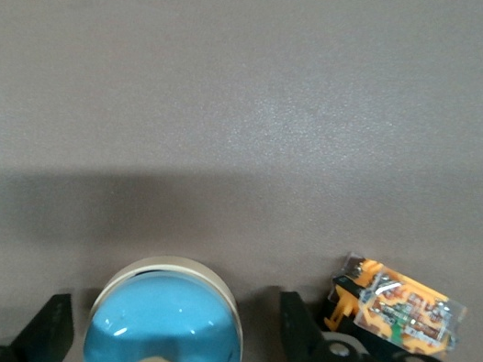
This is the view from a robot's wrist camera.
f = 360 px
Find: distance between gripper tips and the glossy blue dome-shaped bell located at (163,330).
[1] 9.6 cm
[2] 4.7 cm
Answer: [2]
